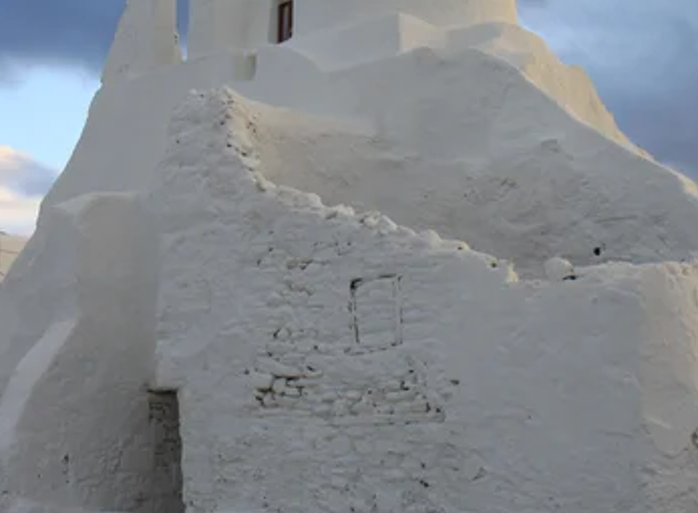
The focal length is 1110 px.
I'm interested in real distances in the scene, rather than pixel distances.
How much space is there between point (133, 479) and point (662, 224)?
16.5 feet

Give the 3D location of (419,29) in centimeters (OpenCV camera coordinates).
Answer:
(71, -233, 1153)

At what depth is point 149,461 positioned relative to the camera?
32.8ft

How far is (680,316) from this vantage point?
6.93 m

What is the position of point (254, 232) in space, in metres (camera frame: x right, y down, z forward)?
(-0.72, -0.18, 8.47)

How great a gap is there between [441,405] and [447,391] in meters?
0.10

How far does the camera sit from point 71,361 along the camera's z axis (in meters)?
9.74

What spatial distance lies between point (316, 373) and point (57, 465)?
298 cm

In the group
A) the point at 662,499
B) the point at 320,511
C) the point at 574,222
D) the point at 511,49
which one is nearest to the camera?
the point at 662,499

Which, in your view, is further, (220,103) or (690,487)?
(220,103)

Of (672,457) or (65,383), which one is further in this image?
(65,383)

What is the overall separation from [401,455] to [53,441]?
360 cm

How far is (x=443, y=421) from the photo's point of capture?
733 cm

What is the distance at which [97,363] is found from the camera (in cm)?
990

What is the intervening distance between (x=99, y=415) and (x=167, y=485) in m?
0.94

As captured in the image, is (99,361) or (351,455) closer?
(351,455)

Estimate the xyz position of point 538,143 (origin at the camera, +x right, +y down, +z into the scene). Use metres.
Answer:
(1.62, -0.97, 9.78)

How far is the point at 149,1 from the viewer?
42.7 feet

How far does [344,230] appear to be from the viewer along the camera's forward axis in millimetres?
8046

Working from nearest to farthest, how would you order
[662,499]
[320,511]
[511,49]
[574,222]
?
[662,499], [320,511], [574,222], [511,49]

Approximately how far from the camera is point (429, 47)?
1078 cm

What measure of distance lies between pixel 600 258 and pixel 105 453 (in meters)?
4.58

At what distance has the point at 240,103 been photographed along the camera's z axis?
9365 millimetres
